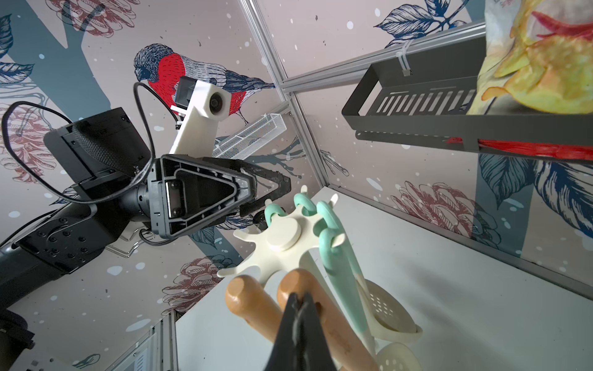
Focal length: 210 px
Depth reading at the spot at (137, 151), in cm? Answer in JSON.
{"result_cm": 22.5}
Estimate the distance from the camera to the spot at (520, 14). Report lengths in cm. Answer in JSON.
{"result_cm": 18.7}
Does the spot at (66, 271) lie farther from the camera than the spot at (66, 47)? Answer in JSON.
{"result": false}
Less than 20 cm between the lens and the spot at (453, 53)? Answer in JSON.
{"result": false}
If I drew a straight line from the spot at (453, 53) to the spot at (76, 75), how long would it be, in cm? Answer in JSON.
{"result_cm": 78.4}
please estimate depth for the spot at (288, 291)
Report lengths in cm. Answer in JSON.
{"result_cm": 10.6}
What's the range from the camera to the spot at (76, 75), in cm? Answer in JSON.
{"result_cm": 49.7}
